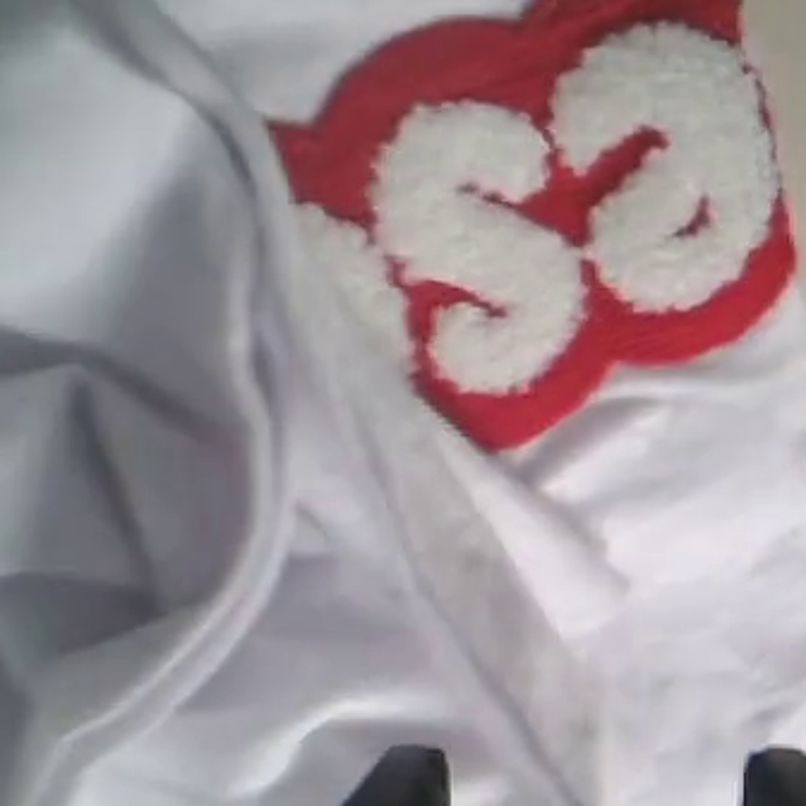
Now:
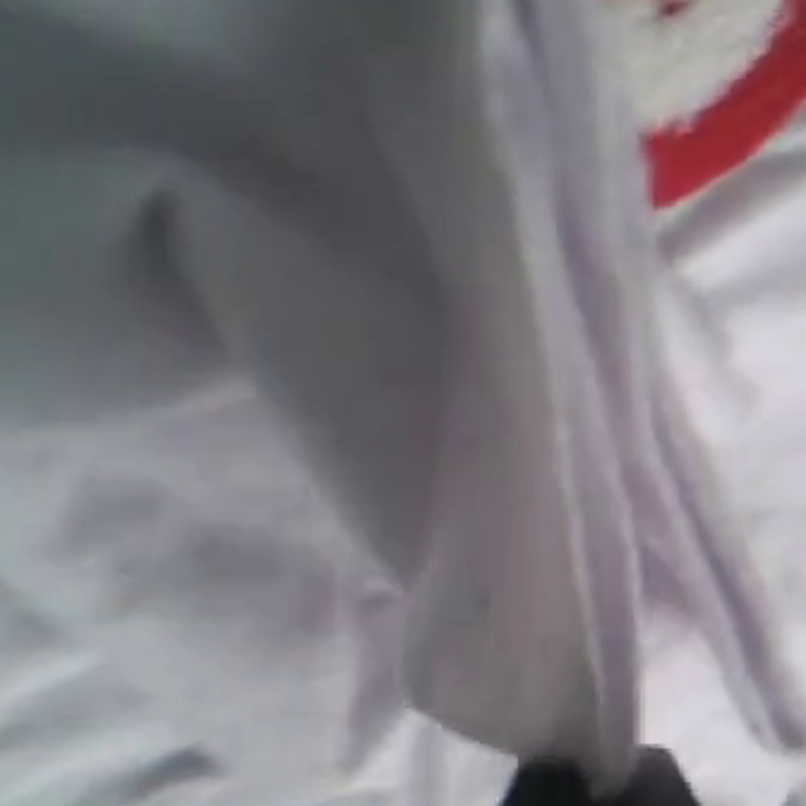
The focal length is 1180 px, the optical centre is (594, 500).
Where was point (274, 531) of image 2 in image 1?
[264, 673]
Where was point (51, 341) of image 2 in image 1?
[98, 529]
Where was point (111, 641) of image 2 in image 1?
[137, 761]
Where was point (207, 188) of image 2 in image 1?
[210, 417]
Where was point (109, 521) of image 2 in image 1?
[137, 665]
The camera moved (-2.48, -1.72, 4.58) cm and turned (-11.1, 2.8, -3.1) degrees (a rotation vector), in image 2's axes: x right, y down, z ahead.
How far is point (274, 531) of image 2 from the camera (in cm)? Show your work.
Match in image 1: (264, 673)
Lens distortion: small
Corrected for the turn = (264, 673) rotated by (11.1, -2.8, 3.1) degrees = (201, 424)
Parallax in y = 424 - 531 = -107 px
Pixels from centre = 424 - 500 = -76 px
Depth = (focal length × move down - pixels from centre × move ahead) / parallax = (1180 × (-1.72) - (-76) × 4.58) / (-107) = (-2029.6 - (-348.08)) / (-107) = -1681.52 / (-107) = 15.7 cm
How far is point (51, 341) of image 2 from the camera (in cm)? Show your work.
Match in image 1: (98, 529)
Lens distortion: small
Corrected for the turn = (98, 529) rotated by (11.1, -2.8, 3.1) degrees = (25, 267)
Parallax in y = 267 - 341 = -74 px
Pixels from centre = 267 - 500 = -233 px
Depth = (focal length × move down - pixels from centre × move ahead) / parallax = (1180 × (-1.72) - (-233) × 4.58) / (-74) = (-2029.6 - (-1067.14)) / (-74) = -962.46 / (-74) = 13.0 cm
